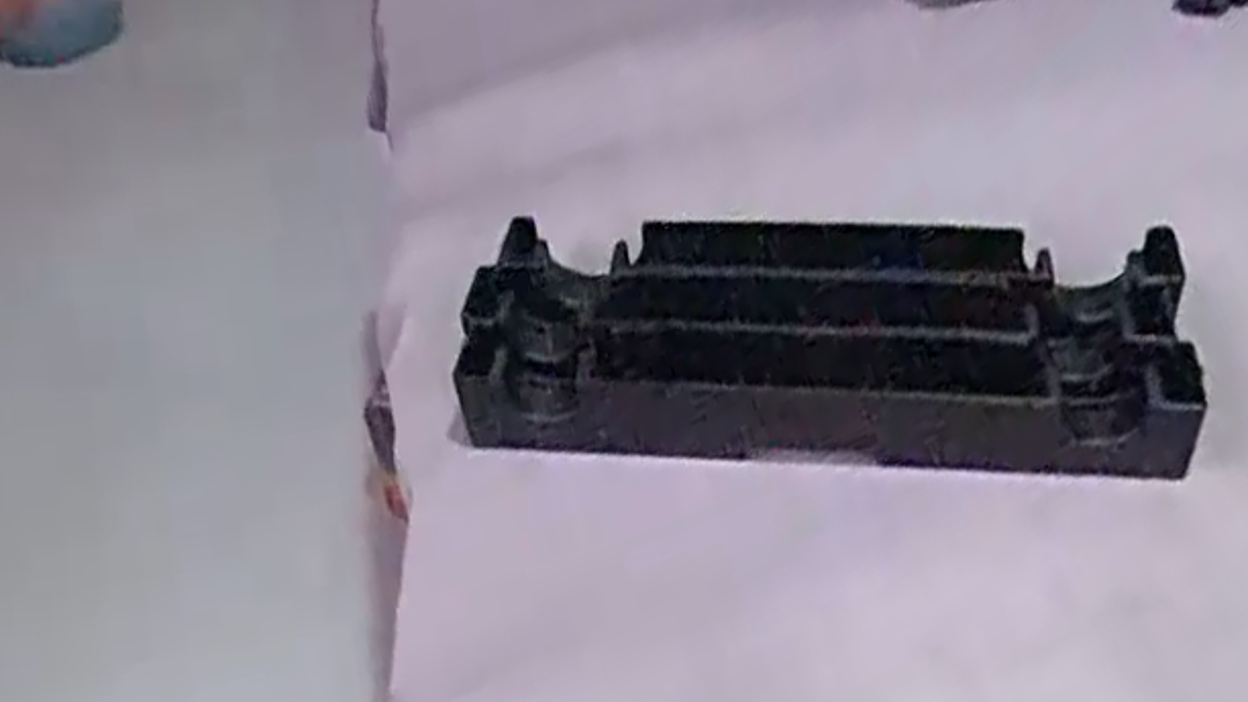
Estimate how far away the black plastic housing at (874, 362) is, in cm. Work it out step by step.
Edge pixels: (462, 339), (1196, 353)
Real span ≈ 21.2 cm
Span in pixels = √((1196 - 462)² + (353 - 339)²) = 734 px
Focal length ≈ 1370 px
Distance = focal length × real span / span in pixels = 1370 × 21.2 / 734 = 39.6 cm
